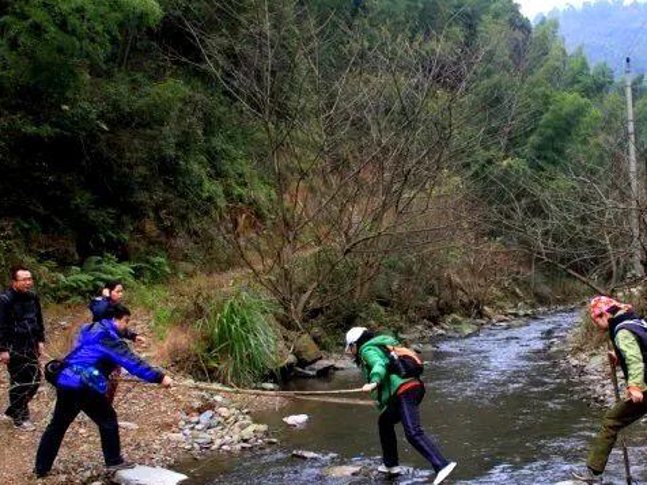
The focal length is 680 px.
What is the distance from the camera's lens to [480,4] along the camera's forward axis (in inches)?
1550

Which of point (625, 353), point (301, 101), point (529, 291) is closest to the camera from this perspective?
point (625, 353)

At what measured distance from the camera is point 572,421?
824 centimetres

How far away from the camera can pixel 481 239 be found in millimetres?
20776

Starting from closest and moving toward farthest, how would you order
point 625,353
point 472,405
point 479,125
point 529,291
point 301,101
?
1. point 625,353
2. point 472,405
3. point 301,101
4. point 479,125
5. point 529,291

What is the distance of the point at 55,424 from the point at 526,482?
437 cm

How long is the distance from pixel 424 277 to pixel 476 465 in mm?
12987

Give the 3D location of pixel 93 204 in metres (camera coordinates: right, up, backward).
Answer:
(-4.83, 0.80, -15.02)

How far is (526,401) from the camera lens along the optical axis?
379 inches

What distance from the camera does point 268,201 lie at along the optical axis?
19348 millimetres

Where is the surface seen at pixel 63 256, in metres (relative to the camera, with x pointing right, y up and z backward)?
(-5.14, -0.28, -14.18)

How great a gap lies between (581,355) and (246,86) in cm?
862

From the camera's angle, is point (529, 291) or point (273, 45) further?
point (529, 291)

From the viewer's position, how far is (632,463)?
639cm

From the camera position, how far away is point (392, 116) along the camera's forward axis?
46.3ft

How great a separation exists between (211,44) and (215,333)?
6.28 metres

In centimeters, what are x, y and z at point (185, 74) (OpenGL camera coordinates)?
(-368, 456, -1900)

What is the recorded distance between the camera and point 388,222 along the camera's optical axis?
586 inches

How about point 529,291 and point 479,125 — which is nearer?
point 479,125

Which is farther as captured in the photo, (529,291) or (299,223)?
(529,291)

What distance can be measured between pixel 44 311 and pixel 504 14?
116 ft

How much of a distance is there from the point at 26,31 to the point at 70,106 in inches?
78.6

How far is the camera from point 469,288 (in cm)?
2270
